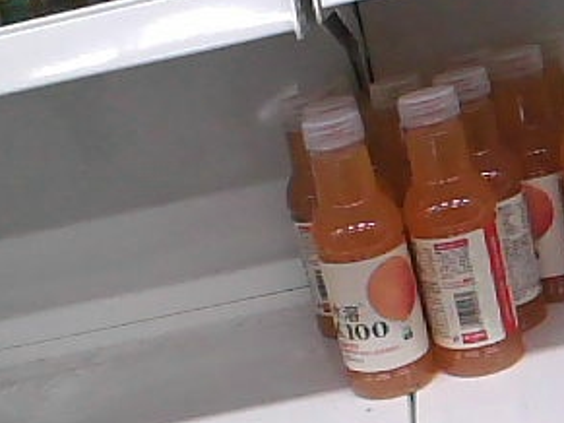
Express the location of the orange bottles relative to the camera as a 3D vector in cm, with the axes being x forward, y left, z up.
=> 63.6, -3.4, 5.8
